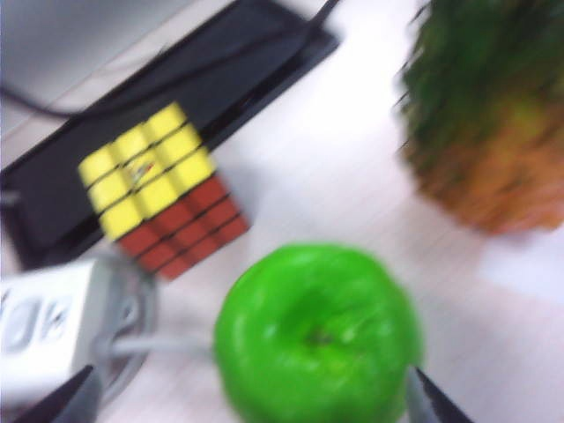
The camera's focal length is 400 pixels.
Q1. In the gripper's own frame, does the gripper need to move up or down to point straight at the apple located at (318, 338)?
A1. down

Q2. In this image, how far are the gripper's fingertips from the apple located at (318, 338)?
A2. 1.7 in

